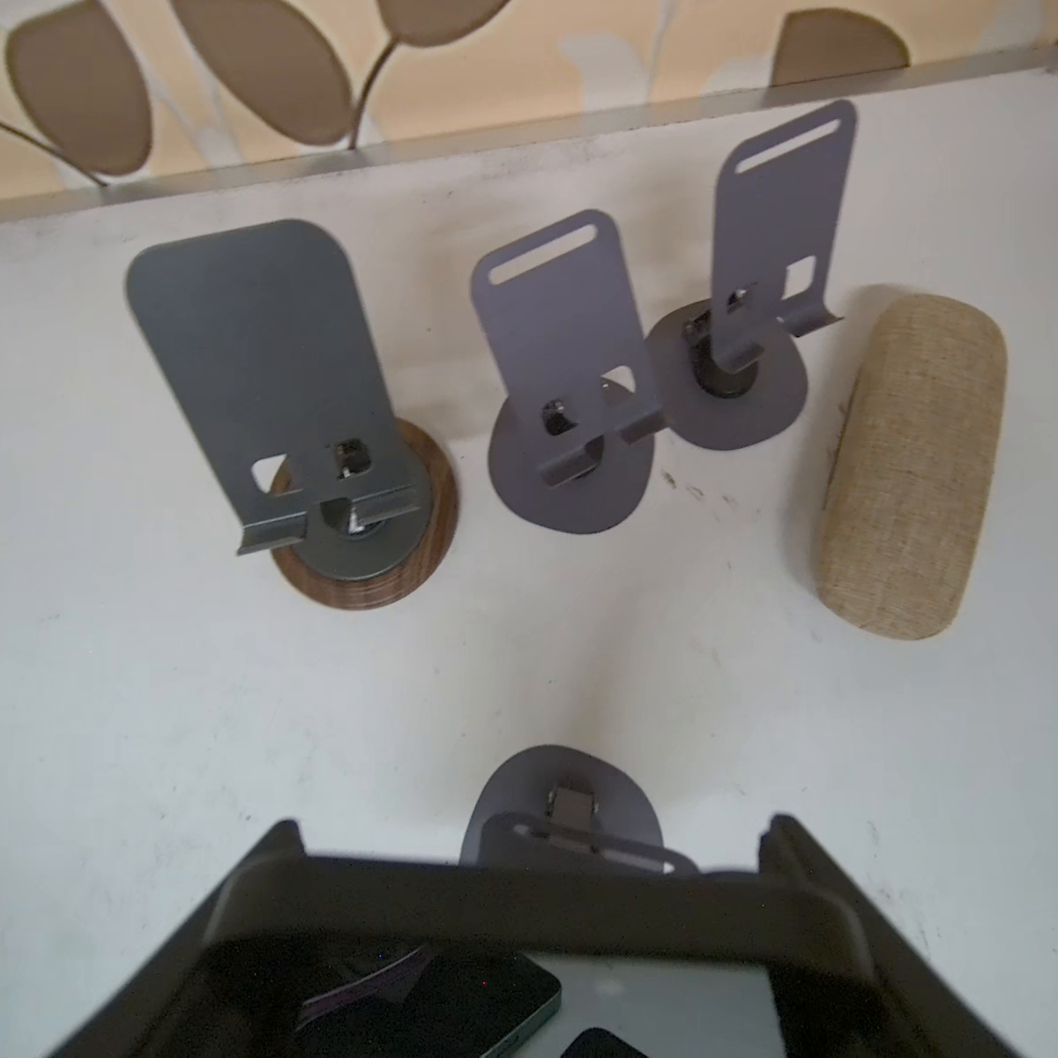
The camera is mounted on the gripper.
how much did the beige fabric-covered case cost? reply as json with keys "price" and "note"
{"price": null, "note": "can't tell the price from a photo"}
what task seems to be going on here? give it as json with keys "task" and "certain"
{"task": "possibly handling or arranging phone stands on a white surface", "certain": false}
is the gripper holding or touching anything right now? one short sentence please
it doesn't look like it's clearly holding anything, though its dark frame hides part of the view.
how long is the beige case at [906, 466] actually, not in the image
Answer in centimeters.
15.8
